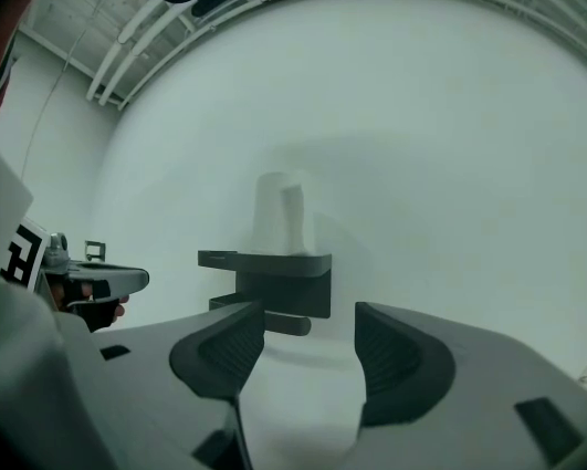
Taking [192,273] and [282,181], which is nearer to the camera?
[282,181]

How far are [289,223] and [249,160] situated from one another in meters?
0.15

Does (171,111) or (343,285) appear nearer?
(343,285)

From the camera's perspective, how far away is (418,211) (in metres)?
0.20

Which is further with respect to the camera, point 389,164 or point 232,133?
point 232,133

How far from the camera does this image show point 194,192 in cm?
35.9

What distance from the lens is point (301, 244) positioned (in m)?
0.25

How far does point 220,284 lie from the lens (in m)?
0.31

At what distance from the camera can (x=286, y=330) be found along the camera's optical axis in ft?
0.56

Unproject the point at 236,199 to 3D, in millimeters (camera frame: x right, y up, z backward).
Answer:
(-111, 66, -308)

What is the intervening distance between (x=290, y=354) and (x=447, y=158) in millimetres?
399

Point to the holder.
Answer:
(278, 278)

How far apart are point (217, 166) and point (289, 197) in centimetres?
19.8

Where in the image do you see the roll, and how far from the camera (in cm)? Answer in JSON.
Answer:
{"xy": [282, 212], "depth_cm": 27.0}

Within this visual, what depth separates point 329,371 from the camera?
8.95 inches

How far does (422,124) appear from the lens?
0.19 metres

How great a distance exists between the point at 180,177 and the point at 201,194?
0.395 feet

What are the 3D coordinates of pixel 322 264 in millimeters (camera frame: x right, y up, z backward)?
(30, -31, -172)

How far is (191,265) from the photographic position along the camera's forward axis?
346mm
